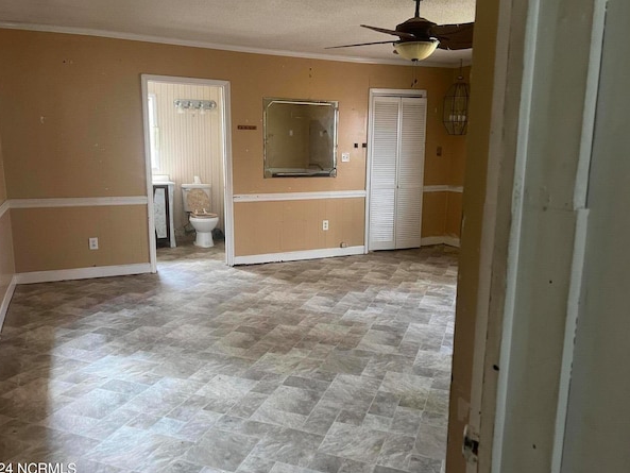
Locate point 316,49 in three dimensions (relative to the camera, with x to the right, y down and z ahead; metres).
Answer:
(0.01, -2.18, 5.48)

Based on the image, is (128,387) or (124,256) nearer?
(128,387)

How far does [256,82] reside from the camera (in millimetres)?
5486

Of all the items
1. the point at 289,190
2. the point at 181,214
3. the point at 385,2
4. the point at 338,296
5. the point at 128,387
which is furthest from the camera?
the point at 181,214

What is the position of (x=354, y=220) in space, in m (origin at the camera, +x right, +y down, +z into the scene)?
(0.53, -0.21, 6.30)

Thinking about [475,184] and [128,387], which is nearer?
[475,184]

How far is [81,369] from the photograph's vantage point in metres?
3.01

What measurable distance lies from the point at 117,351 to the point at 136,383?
535 millimetres

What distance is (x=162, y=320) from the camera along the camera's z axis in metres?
3.87

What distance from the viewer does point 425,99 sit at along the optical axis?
6.42 m

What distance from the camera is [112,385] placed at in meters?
2.82

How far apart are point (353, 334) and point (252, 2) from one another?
269 centimetres

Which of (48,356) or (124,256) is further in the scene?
(124,256)

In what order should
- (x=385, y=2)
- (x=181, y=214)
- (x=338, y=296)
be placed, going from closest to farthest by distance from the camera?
(x=385, y=2) < (x=338, y=296) < (x=181, y=214)

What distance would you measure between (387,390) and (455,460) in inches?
91.6

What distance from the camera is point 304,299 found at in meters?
4.48

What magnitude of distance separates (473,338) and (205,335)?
10.8 ft

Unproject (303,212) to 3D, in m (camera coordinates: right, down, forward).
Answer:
(-0.15, -0.31, 5.96)

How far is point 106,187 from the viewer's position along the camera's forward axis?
195 inches

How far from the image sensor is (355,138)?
20.1ft

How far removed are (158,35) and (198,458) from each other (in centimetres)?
425

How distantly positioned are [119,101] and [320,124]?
2355 millimetres

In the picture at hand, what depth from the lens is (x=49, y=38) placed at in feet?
14.9
